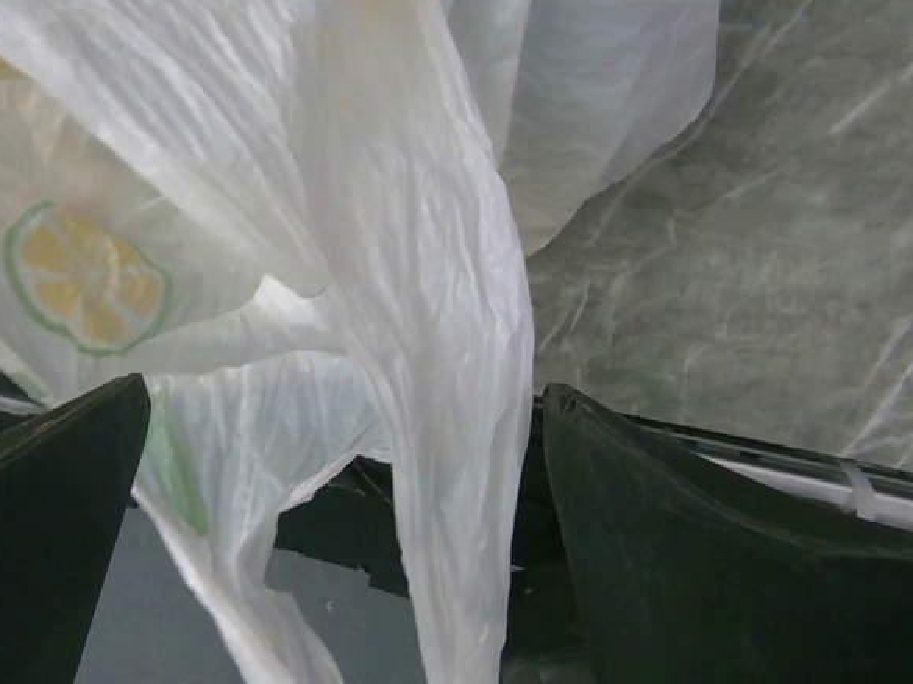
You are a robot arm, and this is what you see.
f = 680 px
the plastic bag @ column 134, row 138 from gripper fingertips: 67 mm
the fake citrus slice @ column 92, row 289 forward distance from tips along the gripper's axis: 83 mm
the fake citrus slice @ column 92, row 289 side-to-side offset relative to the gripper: left: 95 mm
